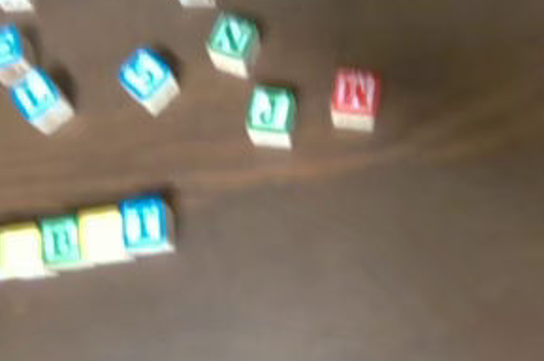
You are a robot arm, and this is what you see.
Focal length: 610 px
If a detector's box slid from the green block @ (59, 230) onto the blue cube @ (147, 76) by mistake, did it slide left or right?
right

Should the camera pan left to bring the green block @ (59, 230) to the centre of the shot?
yes

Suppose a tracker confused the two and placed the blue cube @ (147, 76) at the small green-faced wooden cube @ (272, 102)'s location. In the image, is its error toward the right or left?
right

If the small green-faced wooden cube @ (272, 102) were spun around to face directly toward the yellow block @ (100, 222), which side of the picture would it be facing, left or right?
left

